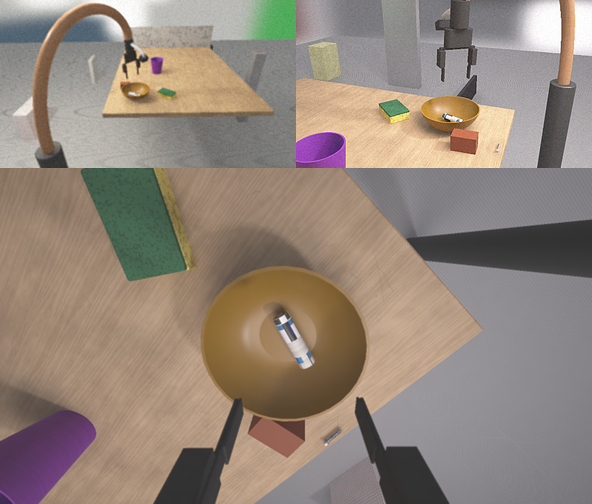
What distance is there between the battery near x=294, y=339 and the bowl near x=264, y=354?
1. 101 millimetres 2. 49 millimetres 3. 207 millimetres 4. 24 millimetres
Answer: 2
Depth reading at the bowl near x=264, y=354?
1. 685 millimetres 2. 166 millimetres 3. 427 millimetres 4. 266 millimetres
Answer: 4
By what amount is the surface at x=360, y=473 deeper than the cup near x=42, y=456?
1. 1180 millimetres 2. 2157 millimetres
Answer: 1
What distance is the battery near x=294, y=339 from the camera at?
1. 123 millimetres 2. 238 millimetres
Answer: 2
Which is nearest the camera out of the block near x=278, y=433 and the sponge near x=141, y=219?
1. the sponge 2. the block
Answer: 1
Is the bolt near x=332, y=438 more in the foreground than the surface at x=114, y=488?
1. No 2. Yes
Answer: 2
